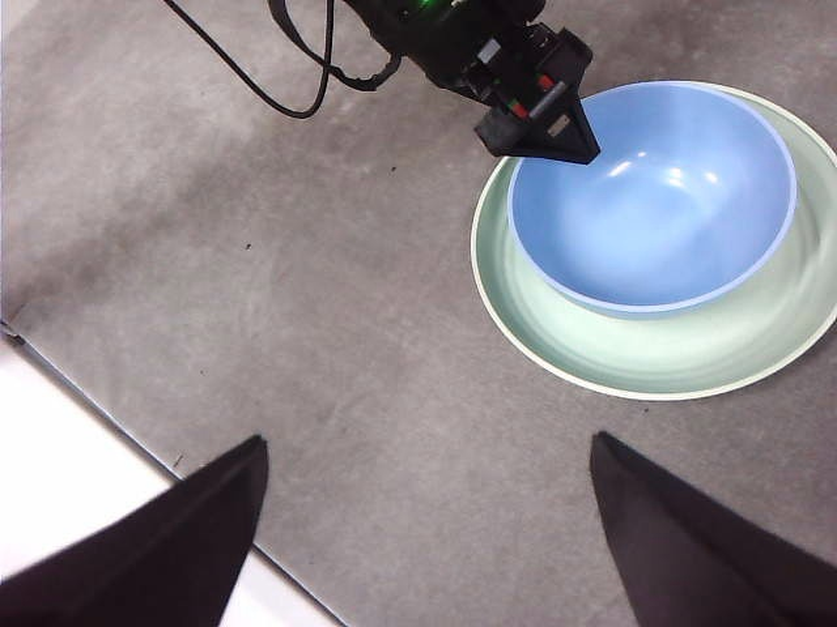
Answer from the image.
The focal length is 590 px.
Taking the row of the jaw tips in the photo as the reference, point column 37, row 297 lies above it.
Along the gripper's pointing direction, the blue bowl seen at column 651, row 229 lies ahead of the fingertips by 23.6 centimetres.
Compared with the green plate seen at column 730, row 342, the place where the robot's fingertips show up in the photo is lower.
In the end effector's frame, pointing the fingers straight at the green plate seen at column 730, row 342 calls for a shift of 15.6 centimetres to the right and 5.4 centimetres down.
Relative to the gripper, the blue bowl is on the right.
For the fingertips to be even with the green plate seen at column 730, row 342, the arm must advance 17.6 centimetres.
